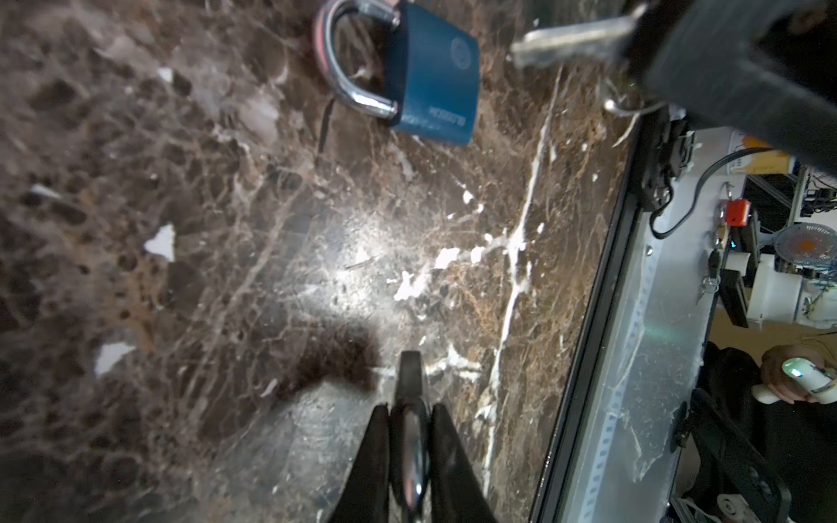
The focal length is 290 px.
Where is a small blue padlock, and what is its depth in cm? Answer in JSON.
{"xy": [431, 64], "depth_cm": 10.0}
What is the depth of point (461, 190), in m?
0.134
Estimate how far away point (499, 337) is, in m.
0.166
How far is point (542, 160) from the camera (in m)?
0.169
